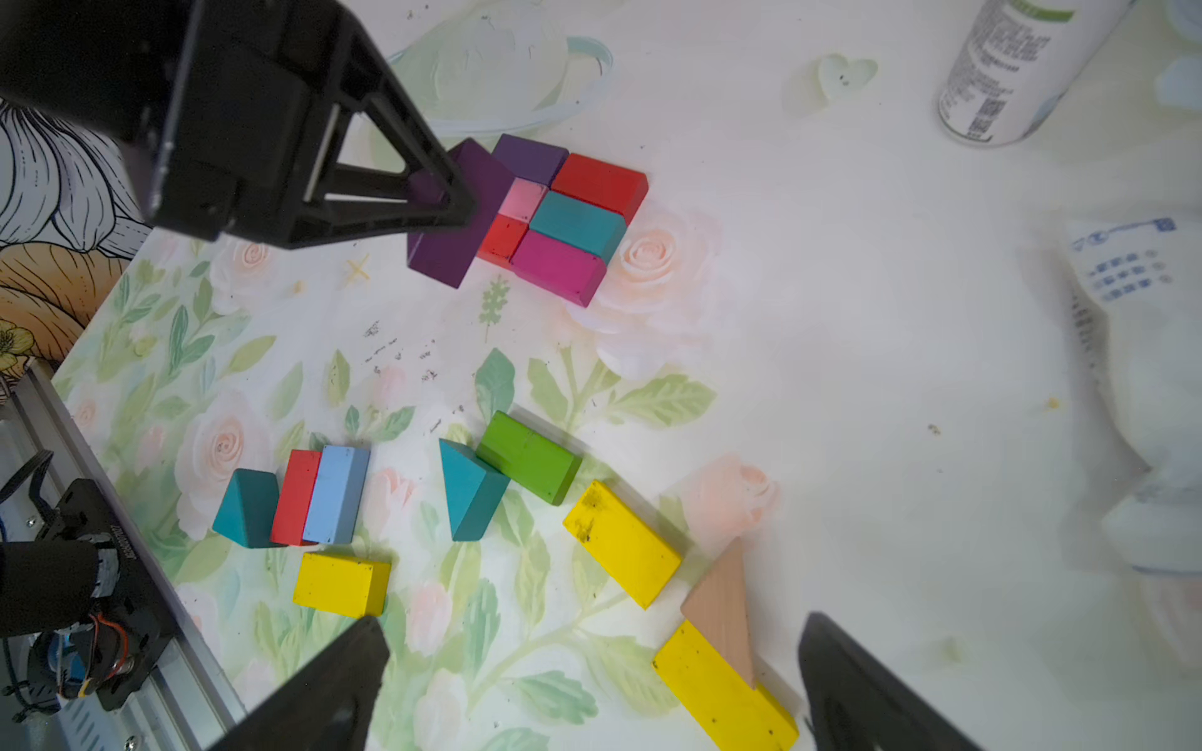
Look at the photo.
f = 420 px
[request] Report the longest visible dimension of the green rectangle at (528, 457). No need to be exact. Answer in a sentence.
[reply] The overall length of the green rectangle at (528, 457) works out to 61 mm.
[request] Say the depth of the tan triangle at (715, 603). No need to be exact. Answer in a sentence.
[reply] The distance from the camera to the tan triangle at (715, 603) is 186 mm.
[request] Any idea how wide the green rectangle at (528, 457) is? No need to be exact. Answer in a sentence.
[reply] From the image, the width of the green rectangle at (528, 457) is estimated at 29 mm.
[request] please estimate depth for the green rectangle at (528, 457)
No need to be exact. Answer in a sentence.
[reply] Measured from the camera, the green rectangle at (528, 457) is 246 mm away.
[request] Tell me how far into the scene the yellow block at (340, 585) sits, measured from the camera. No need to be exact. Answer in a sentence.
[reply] Measured from the camera, the yellow block at (340, 585) is 264 mm away.
